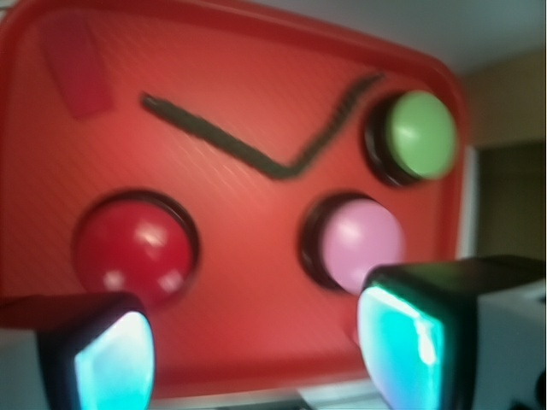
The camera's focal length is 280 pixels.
> closer to camera: the surface at <124, 254> or the surface at <468, 32>?
1. the surface at <124, 254>
2. the surface at <468, 32>
1
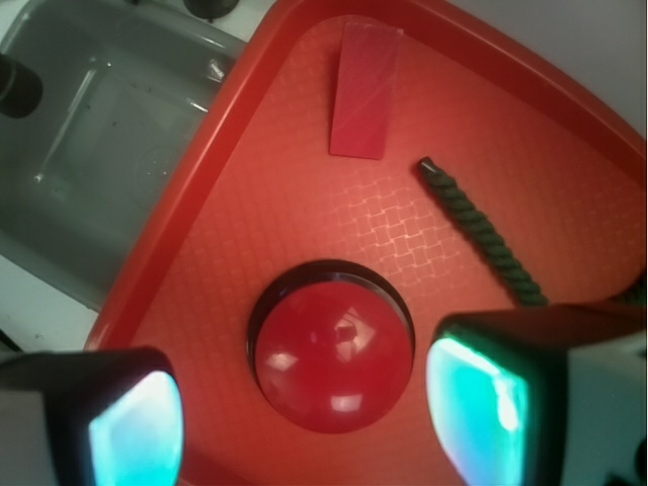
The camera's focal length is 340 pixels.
> closer to camera: the surface at <256, 227> or the surface at <319, 423>?
1. the surface at <319, 423>
2. the surface at <256, 227>
1
